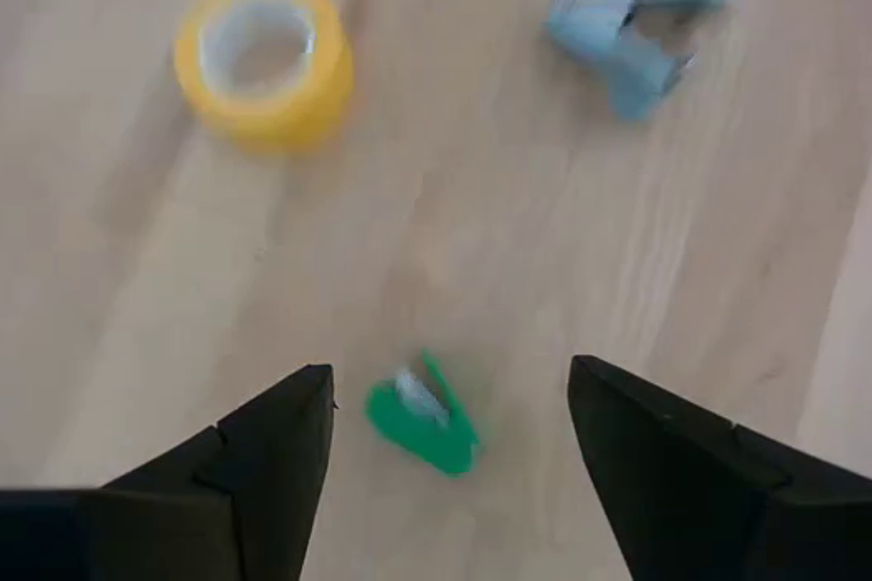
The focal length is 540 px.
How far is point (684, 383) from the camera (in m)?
0.175
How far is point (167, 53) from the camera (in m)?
0.219
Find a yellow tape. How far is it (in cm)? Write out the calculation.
Location: (284, 118)
Endpoints: (175, 68), (350, 68)
Size in pixels = 350 - 175 = 175 px
Actual size: about 6.2 cm
Depth = focal length * actual size / size in pixels = 540 * 6.2 / 175 = 19.1 cm
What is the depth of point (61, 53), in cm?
22.5
